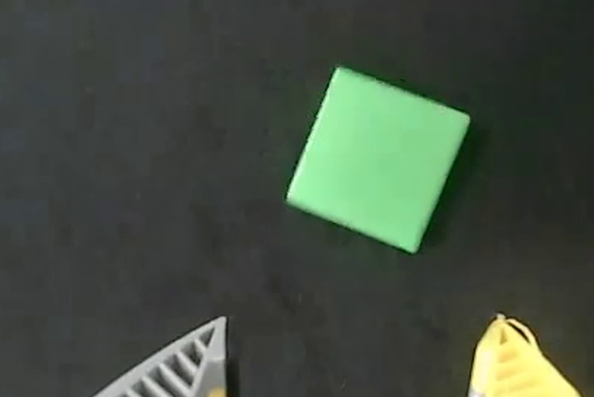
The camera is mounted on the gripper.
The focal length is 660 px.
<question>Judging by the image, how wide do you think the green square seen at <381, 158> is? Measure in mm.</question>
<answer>roughly 34 millimeters</answer>
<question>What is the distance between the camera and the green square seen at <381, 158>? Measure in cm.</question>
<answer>Its depth is about 16.0 centimeters.</answer>
